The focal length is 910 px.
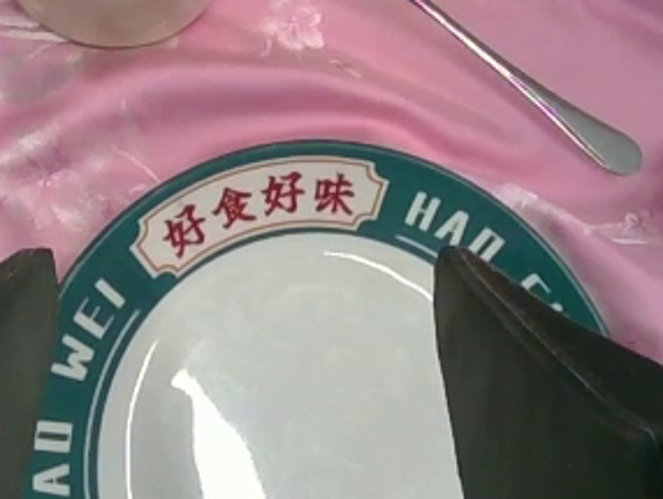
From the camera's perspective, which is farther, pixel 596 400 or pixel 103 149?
pixel 103 149

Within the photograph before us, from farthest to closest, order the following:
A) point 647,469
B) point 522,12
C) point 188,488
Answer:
1. point 522,12
2. point 188,488
3. point 647,469

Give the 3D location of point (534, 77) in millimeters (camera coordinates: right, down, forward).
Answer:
(78, -67, 356)

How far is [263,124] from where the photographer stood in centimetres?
31.4

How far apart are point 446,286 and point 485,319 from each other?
2.5cm

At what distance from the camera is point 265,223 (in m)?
0.303

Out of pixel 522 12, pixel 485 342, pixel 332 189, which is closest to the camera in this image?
pixel 485 342

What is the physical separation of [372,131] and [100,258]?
0.108 meters

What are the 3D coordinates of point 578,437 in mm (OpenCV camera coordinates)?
(22, 17, 88)

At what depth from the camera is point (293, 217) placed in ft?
1.003

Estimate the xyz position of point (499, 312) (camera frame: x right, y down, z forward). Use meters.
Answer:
(0.020, 0.007, 0.115)

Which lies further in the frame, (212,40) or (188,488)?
(212,40)

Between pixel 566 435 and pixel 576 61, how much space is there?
0.295 m

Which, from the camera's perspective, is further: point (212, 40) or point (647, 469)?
point (212, 40)

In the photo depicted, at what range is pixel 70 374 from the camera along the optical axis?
27.1 centimetres

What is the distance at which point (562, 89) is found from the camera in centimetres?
35.9

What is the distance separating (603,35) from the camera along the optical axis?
1.199ft

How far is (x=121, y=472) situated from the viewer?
0.907ft

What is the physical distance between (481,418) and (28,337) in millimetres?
64

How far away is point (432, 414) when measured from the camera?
0.309m

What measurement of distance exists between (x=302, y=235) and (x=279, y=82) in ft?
0.178

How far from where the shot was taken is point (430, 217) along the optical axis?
12.44 inches

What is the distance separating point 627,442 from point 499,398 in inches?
1.46
